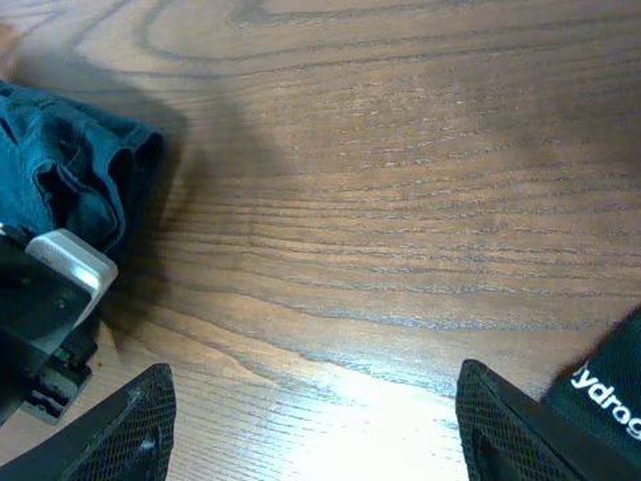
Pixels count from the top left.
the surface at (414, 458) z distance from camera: 22 centimeters.
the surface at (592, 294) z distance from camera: 19 centimeters.
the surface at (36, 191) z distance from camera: 26 centimeters.
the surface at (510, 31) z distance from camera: 22 centimeters.
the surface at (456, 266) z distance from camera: 22 centimeters.
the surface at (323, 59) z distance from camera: 26 centimeters.
